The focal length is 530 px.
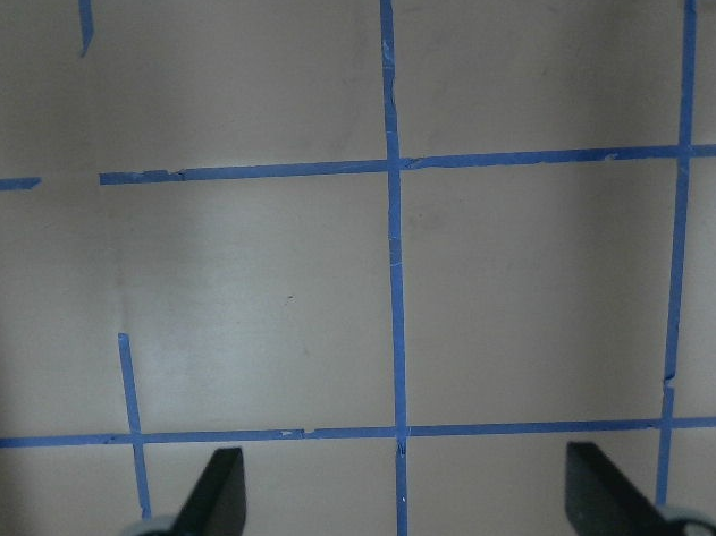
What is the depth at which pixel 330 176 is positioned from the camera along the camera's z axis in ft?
1.456

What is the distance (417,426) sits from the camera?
0.481 metres

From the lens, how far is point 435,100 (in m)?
0.429

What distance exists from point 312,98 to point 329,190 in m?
0.077

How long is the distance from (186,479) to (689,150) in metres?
0.530

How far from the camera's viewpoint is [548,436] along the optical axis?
478mm

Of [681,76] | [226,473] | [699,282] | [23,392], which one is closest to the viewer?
[226,473]

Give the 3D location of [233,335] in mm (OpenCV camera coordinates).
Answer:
(-111, 61, 473)

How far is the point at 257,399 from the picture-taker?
48.2 centimetres

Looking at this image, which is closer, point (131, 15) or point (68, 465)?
point (131, 15)

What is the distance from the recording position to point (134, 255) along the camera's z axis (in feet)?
1.517

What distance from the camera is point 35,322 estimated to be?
1.565 feet

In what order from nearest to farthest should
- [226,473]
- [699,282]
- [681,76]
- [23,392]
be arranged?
[226,473] < [681,76] < [699,282] < [23,392]

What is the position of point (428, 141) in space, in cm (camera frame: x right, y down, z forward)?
(5.8, -10.5, 43.5)

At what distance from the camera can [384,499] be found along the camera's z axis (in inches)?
19.52

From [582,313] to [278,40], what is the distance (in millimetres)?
343

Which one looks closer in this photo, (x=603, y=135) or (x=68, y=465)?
(x=603, y=135)

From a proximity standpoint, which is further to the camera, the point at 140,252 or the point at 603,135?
the point at 140,252

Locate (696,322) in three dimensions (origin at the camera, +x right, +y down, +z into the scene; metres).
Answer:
(0.293, 0.047, 0.454)

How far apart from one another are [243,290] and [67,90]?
0.221 meters

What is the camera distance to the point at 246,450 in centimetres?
49.2

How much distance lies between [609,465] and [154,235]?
414 millimetres

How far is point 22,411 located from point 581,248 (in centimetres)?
52.8
